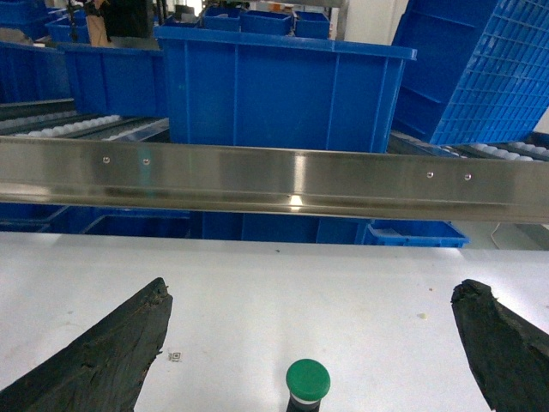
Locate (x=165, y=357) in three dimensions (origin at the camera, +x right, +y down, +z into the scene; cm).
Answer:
(-12.8, 16.6, 38.5)

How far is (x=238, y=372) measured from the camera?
1.233 feet

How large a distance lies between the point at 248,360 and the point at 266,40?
393mm

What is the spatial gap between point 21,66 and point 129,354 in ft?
3.98

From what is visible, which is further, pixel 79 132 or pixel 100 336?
pixel 79 132

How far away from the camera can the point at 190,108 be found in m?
0.48

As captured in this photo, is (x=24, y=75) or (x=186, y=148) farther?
(x=24, y=75)

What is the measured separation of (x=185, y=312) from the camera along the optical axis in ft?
1.47

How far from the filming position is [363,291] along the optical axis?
50.7 centimetres

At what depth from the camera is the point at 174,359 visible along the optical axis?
38.5 cm

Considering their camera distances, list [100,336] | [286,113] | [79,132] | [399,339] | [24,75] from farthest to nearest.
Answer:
1. [24,75]
2. [79,132]
3. [286,113]
4. [399,339]
5. [100,336]

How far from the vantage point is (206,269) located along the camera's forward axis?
52.6 centimetres

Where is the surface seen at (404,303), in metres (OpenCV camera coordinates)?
(0.181, 0.134, 0.492)

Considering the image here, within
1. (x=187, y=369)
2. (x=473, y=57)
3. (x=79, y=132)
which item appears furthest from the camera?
(x=79, y=132)

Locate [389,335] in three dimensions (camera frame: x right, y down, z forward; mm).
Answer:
(142, 160, 437)

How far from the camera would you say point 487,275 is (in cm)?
57.9

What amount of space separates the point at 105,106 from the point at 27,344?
762mm

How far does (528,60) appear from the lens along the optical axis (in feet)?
2.30

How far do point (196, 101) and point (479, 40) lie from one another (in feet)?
1.57

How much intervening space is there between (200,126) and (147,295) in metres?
0.44

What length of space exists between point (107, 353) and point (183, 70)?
1.502ft

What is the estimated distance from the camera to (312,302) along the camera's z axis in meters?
0.48

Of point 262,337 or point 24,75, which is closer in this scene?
point 262,337
